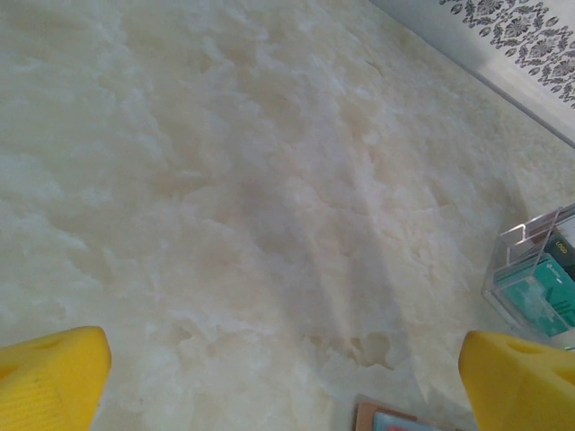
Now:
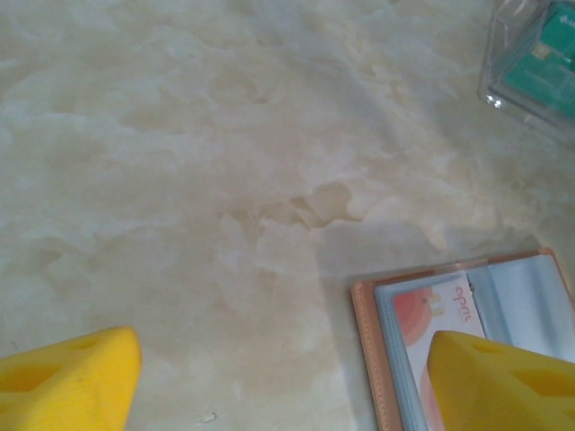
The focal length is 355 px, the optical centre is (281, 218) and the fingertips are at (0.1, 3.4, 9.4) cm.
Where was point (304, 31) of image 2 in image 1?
[381, 209]
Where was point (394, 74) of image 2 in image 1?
[432, 259]
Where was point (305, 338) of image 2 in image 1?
out of view
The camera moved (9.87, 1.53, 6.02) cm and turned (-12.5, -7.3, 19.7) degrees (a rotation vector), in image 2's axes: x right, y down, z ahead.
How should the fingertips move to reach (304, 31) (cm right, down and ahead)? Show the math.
In image 1: (381, 209)
Lens distortion: small
Corrected for the turn = (381, 209) rotated by (12.5, 7.3, -19.7) degrees = (413, 84)
Disparity in x = 413 - 304 = 109 px
Pixels from centre = 413 - 281 = 132 px
Depth = (focal length * move right - pixels from centre * move ahead) / disparity = (355 * 9.87 - 132 * 6.02) / 109 = (3503.85 - 794.64) / 109 = 2709.21 / 109 = 24.9 cm
Right of the camera = (x - centre x) * depth / focal length = (304 - 281) * 24.9 / 355 = 1.6 cm
Down from the camera = (y - centre y) * depth / focal length = (31 - 218) * 24.9 / 355 = -13.1 cm
From the fingertips = (right, down, depth) - fingertips = (1.6, -13.1, 24.9) - (0.1, 3.4, 9.4) = (1.5, -16.5, 15.5) cm
Would the fingertips close on that exact spot? no
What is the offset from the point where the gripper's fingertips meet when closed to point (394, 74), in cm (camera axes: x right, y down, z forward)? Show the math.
In image 1: (432, 259)
Lens distortion: small
Corrected for the turn = (432, 259) rotated by (12.5, 7.3, -19.7) degrees = (483, 117)
Disparity in x = 483 - 394 = 89 px
Pixels from centre = 483 - 281 = 202 px
Depth = (focal length * move right - pixels from centre * move ahead) / disparity = (355 * 9.87 - 202 * 6.02) / 89 = (3503.85 - 1216.04) / 89 = 2287.81 / 89 = 25.7 cm
Right of the camera: about 8.3 cm
Down from the camera: about -10.5 cm
From the fingertips = (right, down, depth) - fingertips = (8.3, -10.5, 25.7) - (0.1, 3.4, 9.4) = (8.2, -13.9, 16.3) cm
Would the fingertips close on that exact spot? no
